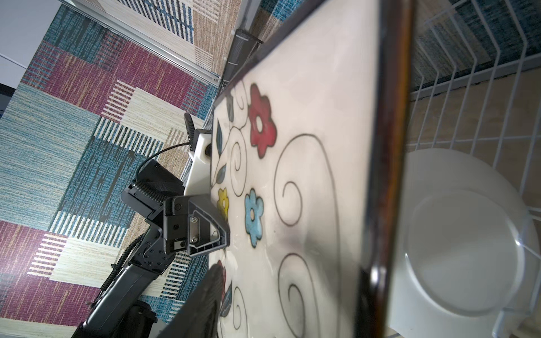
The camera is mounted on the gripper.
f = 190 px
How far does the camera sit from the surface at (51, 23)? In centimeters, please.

61 centimetres.

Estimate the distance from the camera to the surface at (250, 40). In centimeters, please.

42 centimetres.

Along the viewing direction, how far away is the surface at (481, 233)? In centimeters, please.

18 centimetres.

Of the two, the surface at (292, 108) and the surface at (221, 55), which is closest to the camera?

The surface at (292, 108).

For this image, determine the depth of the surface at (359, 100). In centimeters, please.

5 centimetres.

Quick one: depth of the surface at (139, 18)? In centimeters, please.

58 centimetres.

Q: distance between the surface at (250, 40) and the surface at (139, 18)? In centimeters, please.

42 centimetres.

